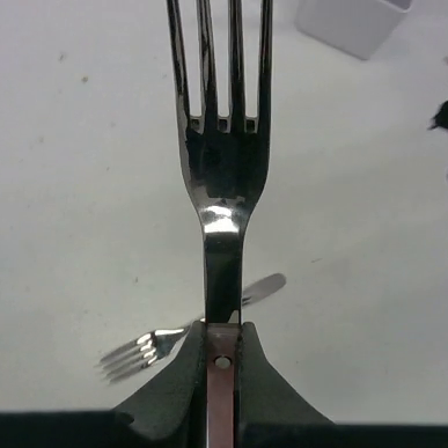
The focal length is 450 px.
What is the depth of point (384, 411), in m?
0.39
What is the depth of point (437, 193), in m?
0.48
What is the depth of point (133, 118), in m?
0.39
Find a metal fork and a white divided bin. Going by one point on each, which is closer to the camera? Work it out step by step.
Metal fork: at (224, 152), depth ≈ 12.2 cm
White divided bin: at (354, 27), depth ≈ 46.2 cm
Depths: 12.2 < 46.2
Closer to the camera: metal fork
